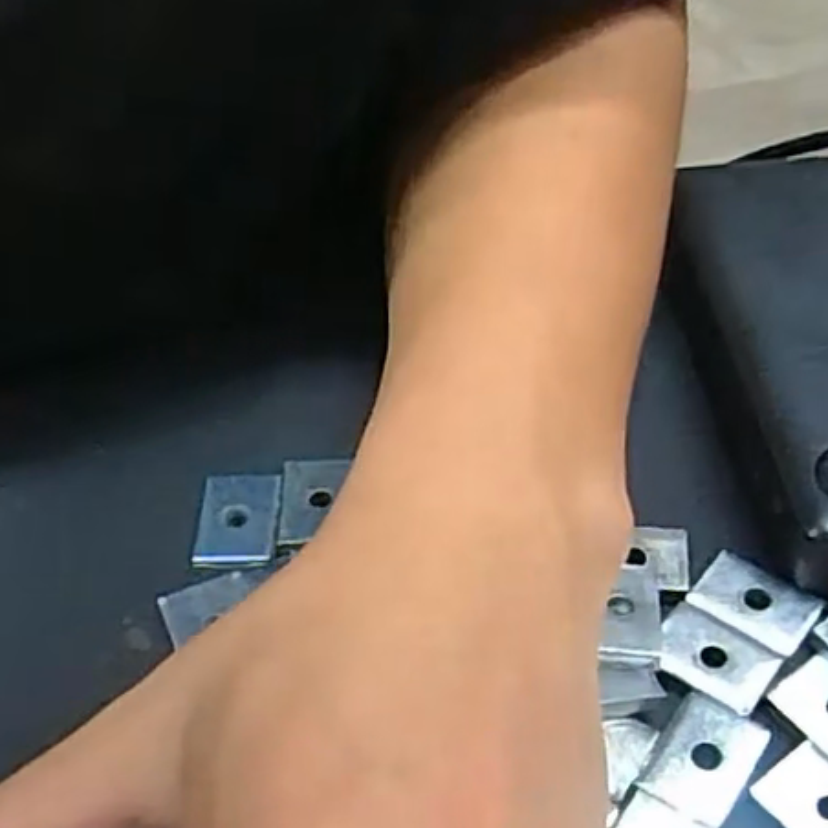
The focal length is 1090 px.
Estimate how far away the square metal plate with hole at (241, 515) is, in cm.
27.4
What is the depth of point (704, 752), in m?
0.233
